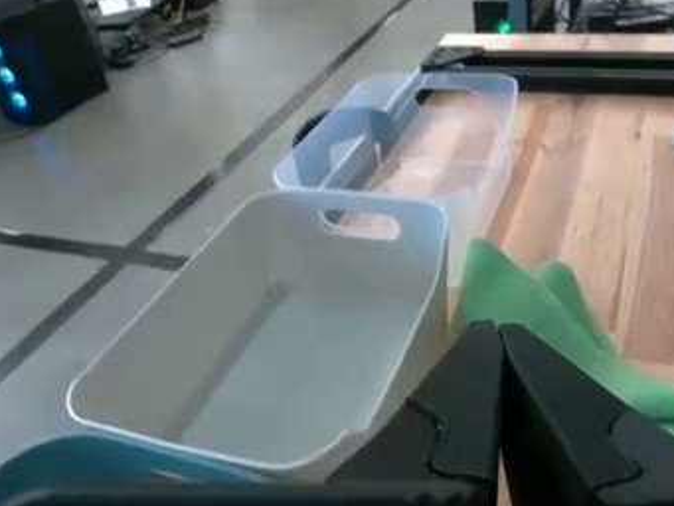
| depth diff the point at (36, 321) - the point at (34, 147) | -114 centimetres |
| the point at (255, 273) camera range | 44 centimetres |
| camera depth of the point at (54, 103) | 344 centimetres |
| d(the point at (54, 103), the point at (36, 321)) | 177 centimetres |
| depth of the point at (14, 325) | 204 centimetres |
